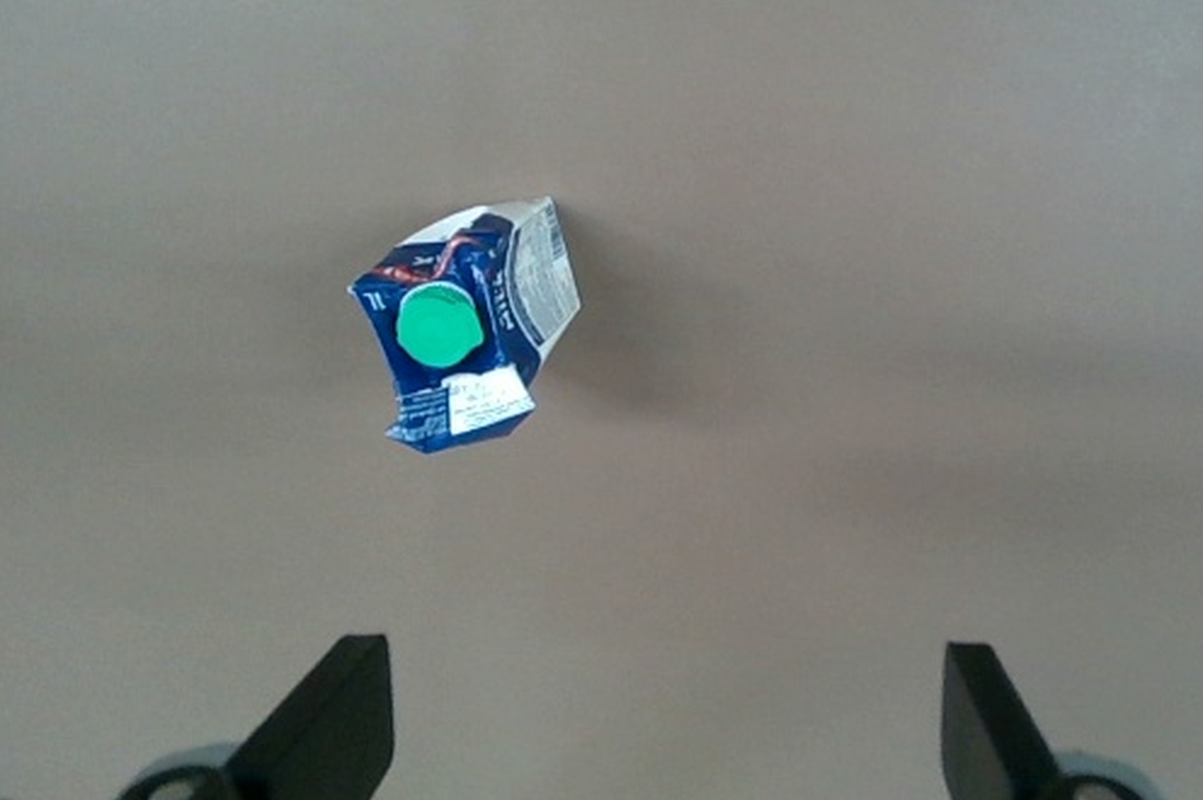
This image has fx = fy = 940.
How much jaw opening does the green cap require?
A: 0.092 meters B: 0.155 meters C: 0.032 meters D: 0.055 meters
C
